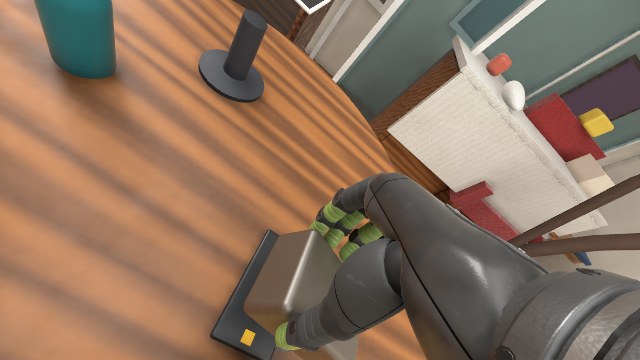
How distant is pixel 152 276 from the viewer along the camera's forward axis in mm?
229

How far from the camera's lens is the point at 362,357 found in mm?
313

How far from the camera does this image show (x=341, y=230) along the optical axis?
0.20 m

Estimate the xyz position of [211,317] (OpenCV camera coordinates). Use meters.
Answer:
(-0.112, 0.141, 0.240)

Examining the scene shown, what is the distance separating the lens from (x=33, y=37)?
10.36 inches

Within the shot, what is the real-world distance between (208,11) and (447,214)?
56.2 centimetres

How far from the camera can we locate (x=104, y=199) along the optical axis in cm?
23.4

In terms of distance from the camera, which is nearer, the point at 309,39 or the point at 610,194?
the point at 610,194

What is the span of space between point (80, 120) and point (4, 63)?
0.08 m

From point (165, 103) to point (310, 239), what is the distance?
11.23 inches

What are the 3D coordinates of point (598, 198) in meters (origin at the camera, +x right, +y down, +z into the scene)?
(1.111, 0.074, 0.933)

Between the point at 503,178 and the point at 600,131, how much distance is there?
0.70 metres

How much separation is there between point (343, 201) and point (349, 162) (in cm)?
32.7

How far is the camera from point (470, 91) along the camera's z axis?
109.0cm

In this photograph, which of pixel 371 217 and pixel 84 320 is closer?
pixel 371 217

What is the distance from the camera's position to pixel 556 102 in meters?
1.41

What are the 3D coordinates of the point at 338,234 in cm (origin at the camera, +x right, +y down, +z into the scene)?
(1.6, 4.7, 20.2)

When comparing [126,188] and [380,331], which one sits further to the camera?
[380,331]

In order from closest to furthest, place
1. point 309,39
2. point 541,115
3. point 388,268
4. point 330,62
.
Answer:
point 388,268 → point 541,115 → point 309,39 → point 330,62

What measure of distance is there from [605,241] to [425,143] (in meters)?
0.82

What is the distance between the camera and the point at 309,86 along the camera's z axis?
534mm

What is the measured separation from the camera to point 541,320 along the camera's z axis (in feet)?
0.16

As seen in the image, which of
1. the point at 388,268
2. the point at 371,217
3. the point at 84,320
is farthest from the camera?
the point at 84,320
